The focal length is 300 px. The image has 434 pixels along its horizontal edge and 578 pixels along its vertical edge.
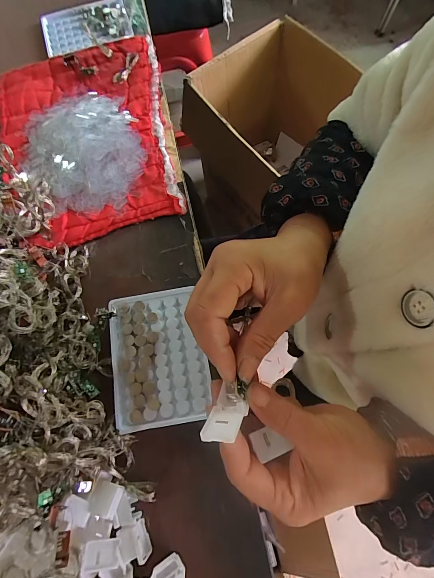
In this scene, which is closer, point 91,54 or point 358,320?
point 358,320

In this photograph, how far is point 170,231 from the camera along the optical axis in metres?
0.361

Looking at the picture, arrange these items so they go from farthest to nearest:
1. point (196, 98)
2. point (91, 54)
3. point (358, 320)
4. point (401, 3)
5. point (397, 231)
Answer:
point (401, 3), point (196, 98), point (91, 54), point (358, 320), point (397, 231)

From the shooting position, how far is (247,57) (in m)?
0.756

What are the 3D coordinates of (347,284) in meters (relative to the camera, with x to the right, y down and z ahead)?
(0.102, -0.003, 0.233)

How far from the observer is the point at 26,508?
0.231 meters

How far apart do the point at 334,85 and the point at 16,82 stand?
96.3 centimetres

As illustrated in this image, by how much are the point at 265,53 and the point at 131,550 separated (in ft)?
3.329

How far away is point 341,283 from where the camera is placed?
0.240 meters

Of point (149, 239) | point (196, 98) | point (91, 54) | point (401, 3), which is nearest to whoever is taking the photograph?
point (149, 239)

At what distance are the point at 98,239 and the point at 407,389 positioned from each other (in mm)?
339

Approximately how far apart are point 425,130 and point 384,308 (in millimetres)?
121

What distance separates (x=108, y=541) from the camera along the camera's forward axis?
25.8 centimetres

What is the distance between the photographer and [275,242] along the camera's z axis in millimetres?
219

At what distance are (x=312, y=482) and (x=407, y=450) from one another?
70 mm

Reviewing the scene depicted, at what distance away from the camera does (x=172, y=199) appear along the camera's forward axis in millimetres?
362

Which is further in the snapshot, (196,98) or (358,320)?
(196,98)

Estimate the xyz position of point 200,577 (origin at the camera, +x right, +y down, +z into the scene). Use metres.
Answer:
(-0.014, 0.252, 0.270)

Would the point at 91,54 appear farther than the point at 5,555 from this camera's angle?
Yes

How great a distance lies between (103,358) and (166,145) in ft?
0.919

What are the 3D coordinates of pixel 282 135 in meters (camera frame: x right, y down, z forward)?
(0.226, -0.532, 1.019)

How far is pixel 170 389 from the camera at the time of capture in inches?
11.68

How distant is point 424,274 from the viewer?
0.178 metres
